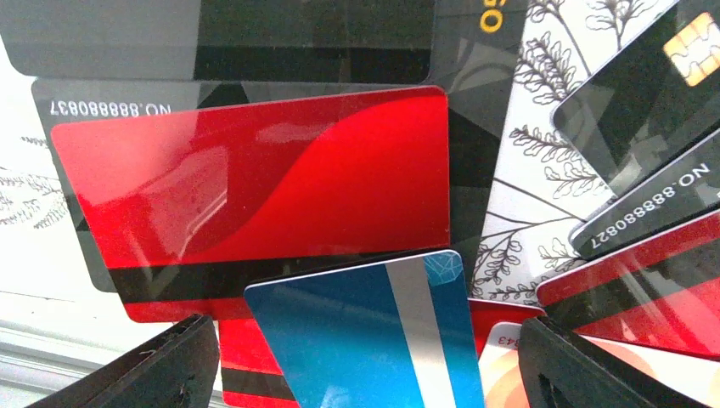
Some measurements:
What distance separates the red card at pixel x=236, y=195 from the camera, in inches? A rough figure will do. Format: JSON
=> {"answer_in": 3}
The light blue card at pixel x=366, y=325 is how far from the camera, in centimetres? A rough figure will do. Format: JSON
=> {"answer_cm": 9}
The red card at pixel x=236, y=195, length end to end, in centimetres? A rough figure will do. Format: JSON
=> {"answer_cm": 9}
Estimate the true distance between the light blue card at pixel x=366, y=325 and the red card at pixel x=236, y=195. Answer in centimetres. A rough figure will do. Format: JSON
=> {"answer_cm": 5}
